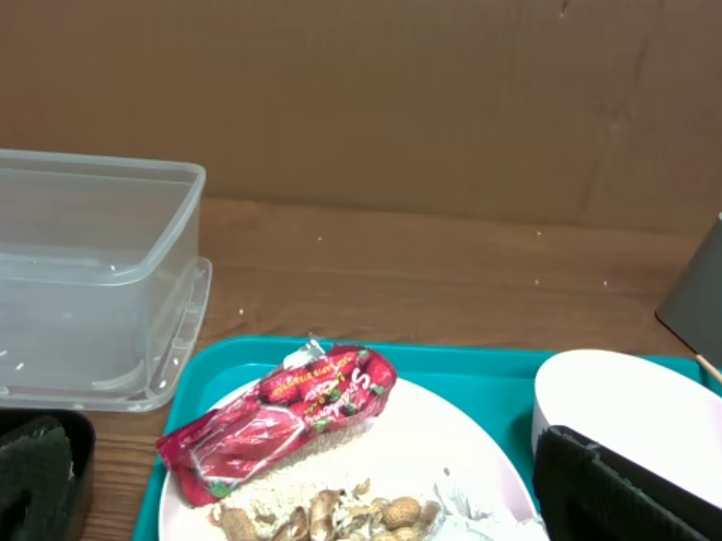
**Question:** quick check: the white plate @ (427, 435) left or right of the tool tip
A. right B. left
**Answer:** A

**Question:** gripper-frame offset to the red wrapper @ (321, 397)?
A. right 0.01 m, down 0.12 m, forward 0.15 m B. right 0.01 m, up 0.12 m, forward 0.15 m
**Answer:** A

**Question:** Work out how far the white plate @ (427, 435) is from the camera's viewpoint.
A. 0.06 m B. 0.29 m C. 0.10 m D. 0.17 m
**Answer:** B

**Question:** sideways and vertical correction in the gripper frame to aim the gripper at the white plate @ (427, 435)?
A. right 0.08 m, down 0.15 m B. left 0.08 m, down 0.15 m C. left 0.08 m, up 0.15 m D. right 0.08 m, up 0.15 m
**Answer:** A

